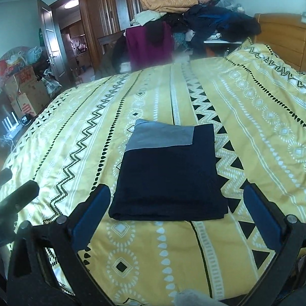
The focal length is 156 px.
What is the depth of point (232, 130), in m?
0.50
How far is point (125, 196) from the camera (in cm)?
32.8
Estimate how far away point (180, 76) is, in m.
0.96
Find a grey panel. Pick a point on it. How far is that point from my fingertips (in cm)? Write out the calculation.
Where the fingertips would meet: pixel (176, 184), depth ≈ 12.9 cm
Grey panel: pixel (161, 136), depth ≈ 47.3 cm
Ahead = object depth − fingertip depth = 47.3 − 12.9 = 34.4 cm
Right of the fingertips ≈ -4.1 cm
Down from the fingertips ≈ -5.2 cm
Distance = √(ahead² + right² + down²) = √(34.4² + (-4.1)² + (-5.2)²) = 35.0 cm
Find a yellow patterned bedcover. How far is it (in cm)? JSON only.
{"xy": [279, 139], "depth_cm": 43.1}
